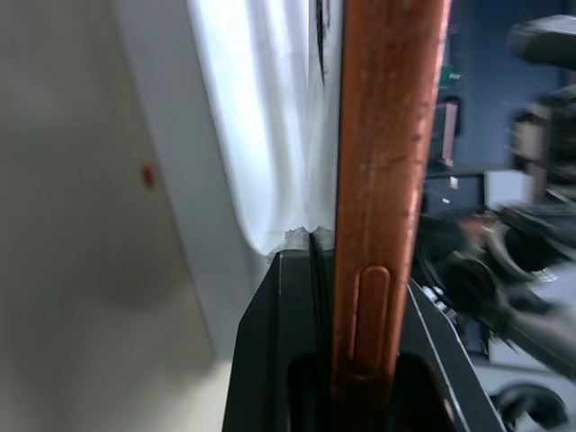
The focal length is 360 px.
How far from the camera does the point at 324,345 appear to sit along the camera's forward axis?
0.198ft

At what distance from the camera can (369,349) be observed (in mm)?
56

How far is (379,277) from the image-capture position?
5.5cm

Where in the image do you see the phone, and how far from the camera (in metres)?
[387, 179], 0.054 metres

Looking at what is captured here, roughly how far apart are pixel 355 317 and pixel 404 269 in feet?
0.036

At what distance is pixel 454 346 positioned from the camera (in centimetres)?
6.3

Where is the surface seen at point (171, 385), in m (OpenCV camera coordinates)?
(-0.041, 0.060, 0.126)

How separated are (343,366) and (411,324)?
16 mm

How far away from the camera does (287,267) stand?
0.239 feet

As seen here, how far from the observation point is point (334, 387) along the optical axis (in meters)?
0.059

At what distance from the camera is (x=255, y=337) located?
63 mm

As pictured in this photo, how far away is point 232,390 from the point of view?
2.24 inches

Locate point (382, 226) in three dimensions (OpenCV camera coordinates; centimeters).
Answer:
(1.5, 0.1, 5.5)
